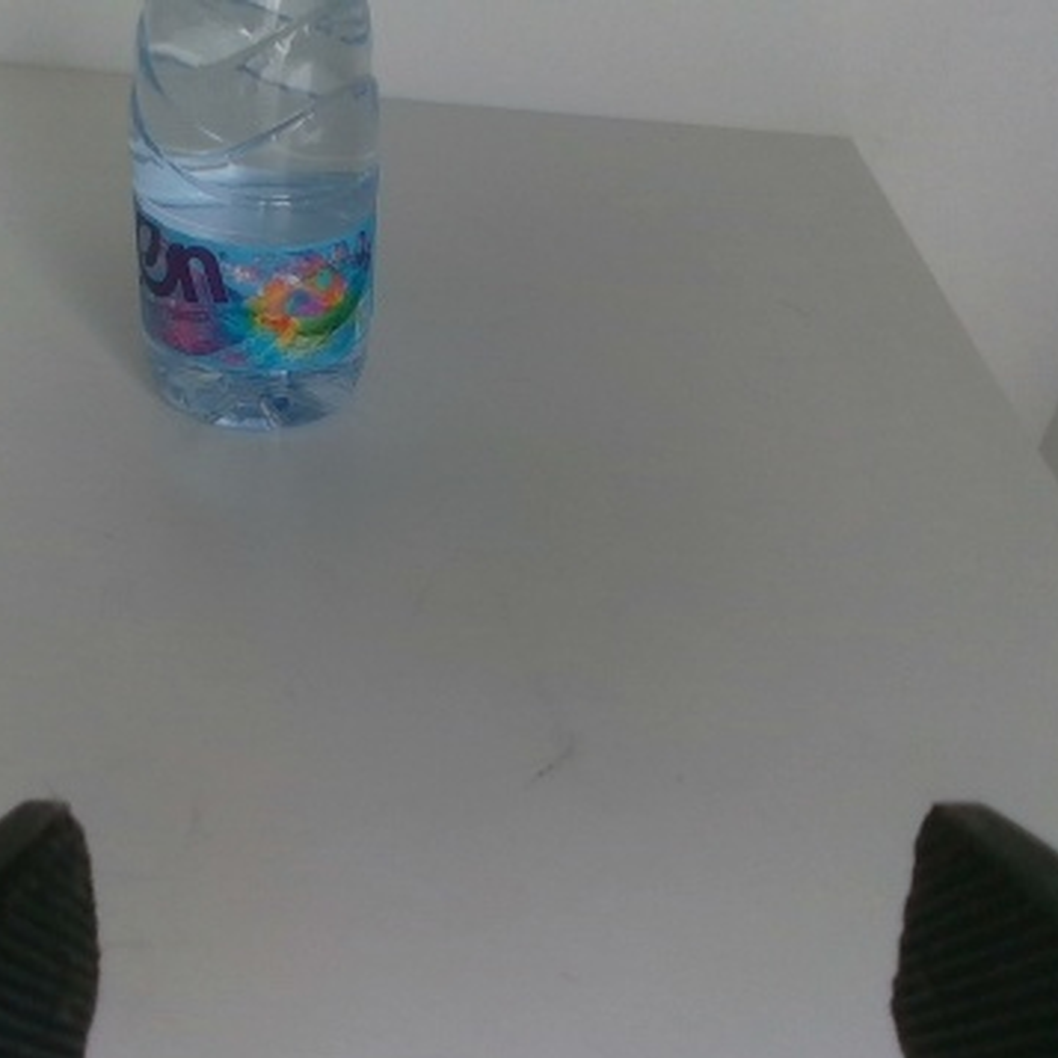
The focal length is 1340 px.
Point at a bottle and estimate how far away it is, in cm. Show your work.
Location: (253, 87)
Opposite edges: (137, 214), (374, 214)
Apparent span = 374 − 137 = 237 px
Actual span ≈ 6.2 cm
Depth = focal length × actual span / apparent span = 1340 × 6.2 / 237 = 35.1 cm
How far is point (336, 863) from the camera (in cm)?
26.3
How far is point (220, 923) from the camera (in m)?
0.25
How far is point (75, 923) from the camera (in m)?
0.11
